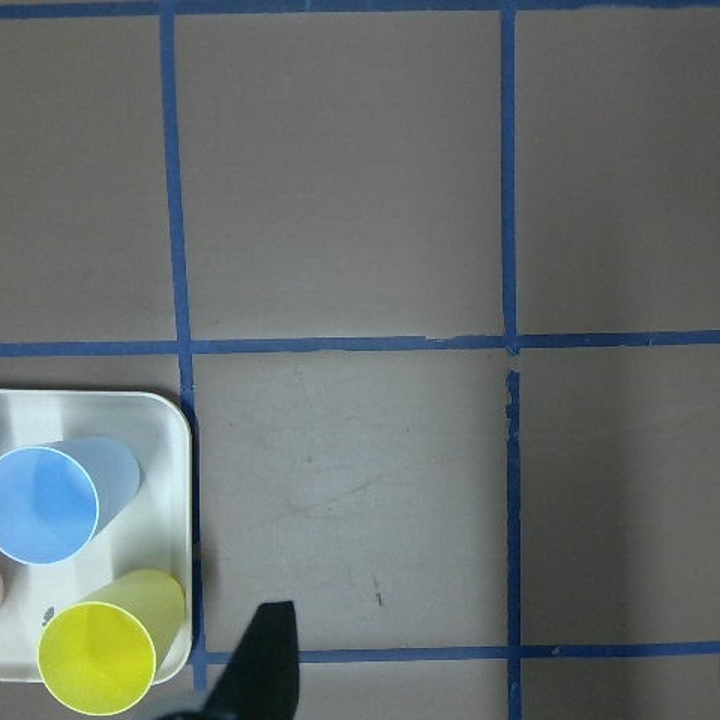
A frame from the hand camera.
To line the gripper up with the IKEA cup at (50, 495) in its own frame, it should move 293 millimeters to the left and 70 millimeters down.
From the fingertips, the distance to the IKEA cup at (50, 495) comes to 433 millimeters.
